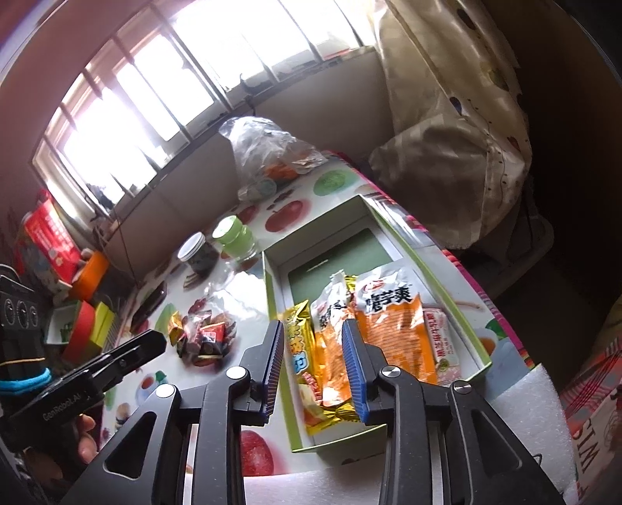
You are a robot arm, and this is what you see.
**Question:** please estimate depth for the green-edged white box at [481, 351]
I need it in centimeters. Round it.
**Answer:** 12

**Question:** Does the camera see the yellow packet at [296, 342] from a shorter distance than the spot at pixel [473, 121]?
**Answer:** yes

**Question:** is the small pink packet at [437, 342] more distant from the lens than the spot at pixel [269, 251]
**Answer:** no

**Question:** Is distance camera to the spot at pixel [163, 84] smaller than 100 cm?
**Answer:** yes

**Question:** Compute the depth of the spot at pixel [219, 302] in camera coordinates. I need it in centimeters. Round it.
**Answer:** 36

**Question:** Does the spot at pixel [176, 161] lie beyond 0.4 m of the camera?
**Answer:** yes

